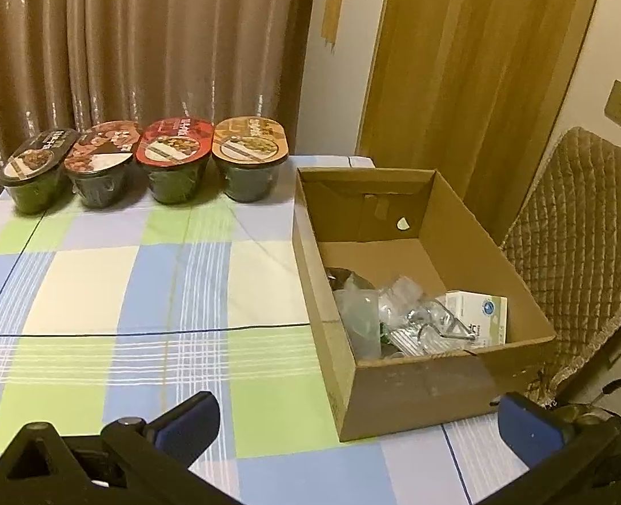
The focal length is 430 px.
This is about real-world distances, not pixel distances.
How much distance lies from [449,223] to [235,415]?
0.380 meters

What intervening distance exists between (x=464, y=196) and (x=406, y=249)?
1.483ft

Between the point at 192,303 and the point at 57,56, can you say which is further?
the point at 57,56

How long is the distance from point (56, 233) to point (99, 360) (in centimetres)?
29.1

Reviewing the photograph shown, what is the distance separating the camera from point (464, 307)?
1.379ft

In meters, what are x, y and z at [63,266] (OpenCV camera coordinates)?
(-0.373, 0.013, 0.565)

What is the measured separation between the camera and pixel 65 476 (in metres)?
0.064

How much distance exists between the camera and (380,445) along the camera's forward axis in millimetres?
396

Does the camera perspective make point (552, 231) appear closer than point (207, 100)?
Yes

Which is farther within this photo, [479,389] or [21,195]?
[21,195]

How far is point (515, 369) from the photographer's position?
14.68 inches

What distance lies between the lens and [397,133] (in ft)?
2.901

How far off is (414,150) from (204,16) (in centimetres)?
100.2

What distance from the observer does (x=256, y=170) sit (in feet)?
2.191

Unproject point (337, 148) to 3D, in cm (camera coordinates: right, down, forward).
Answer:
(6.4, -26.4, 106.4)

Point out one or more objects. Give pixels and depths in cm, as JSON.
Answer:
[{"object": "quilted cover", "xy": [603, 247], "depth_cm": 70.8}, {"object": "open cardboard box", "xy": [425, 385], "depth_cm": 35.5}, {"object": "tablecloth", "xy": [100, 294], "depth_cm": 53.2}]

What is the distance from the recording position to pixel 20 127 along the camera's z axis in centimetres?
139.3

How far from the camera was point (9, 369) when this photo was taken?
1.370ft
